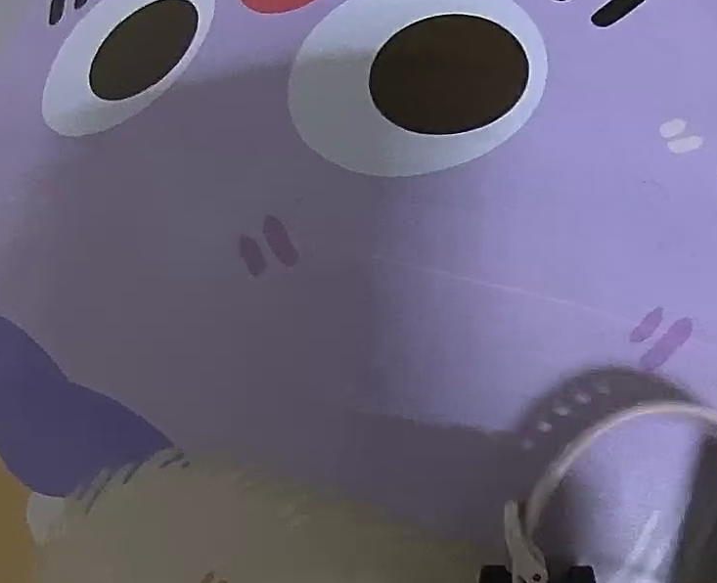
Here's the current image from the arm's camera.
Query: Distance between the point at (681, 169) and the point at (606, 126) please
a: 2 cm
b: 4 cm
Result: a: 2 cm
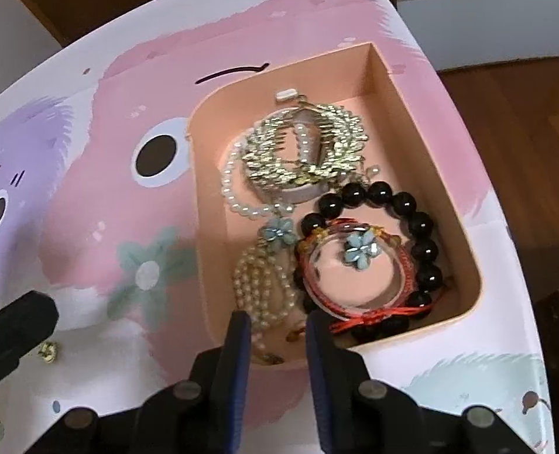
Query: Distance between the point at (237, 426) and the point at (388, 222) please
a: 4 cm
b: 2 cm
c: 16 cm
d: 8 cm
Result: c: 16 cm
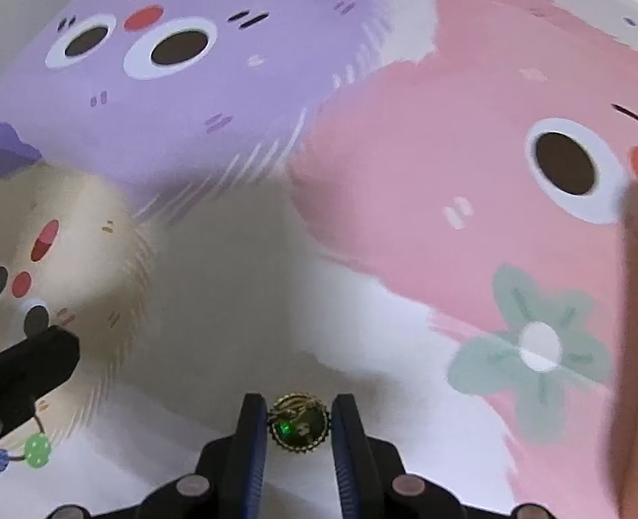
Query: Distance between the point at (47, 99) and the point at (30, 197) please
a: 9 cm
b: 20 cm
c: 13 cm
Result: a: 9 cm
